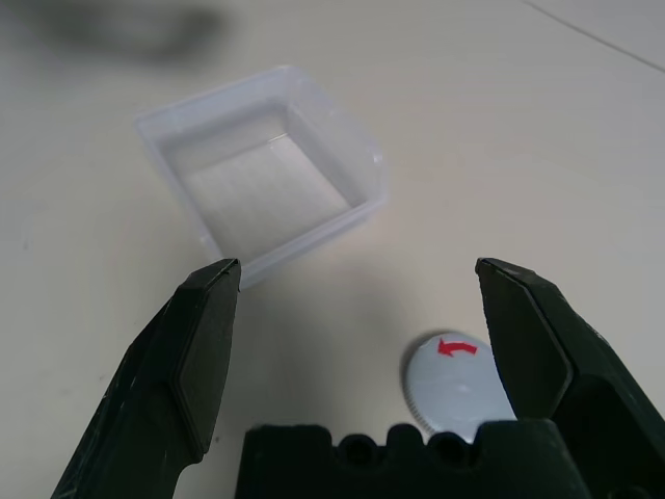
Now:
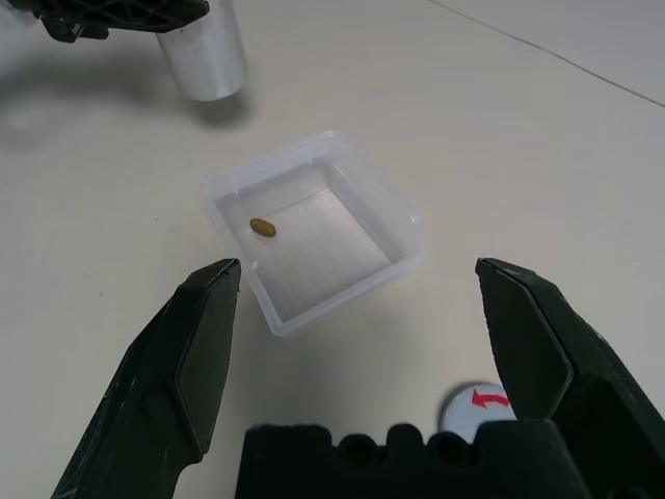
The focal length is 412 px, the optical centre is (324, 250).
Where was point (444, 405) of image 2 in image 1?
[408, 356]
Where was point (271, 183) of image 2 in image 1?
[220, 123]
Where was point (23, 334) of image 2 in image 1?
out of view
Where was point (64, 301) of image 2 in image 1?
out of view
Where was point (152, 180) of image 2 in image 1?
[84, 122]
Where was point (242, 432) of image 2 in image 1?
hidden
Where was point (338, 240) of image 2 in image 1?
[294, 185]
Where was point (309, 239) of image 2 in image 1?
[262, 184]
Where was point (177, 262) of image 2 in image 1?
[112, 210]
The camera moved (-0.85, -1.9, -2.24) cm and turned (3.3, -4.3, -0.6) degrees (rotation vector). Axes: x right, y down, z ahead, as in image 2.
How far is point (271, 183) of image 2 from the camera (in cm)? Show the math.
In image 1: (220, 123)
Lens distortion: small
With the camera's turn undone = (220, 123) rotated by (-3.3, 4.3, 0.6) degrees = (255, 149)
Shift in y = 149 - 183 = -34 px
Pixels from centre = 149 - 250 = -101 px
Depth = (focal length × move down - pixels from centre × move ahead) / shift = (412 × (-1.9) - (-101) × (-2.24)) / (-34) = (-782.8 - 226.24) / (-34) = -1009.04 / (-34) = 29.7 cm
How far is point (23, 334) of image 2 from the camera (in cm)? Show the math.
In image 1: out of view, so can't triangulate
Depth by eye ≈ 24.2 cm
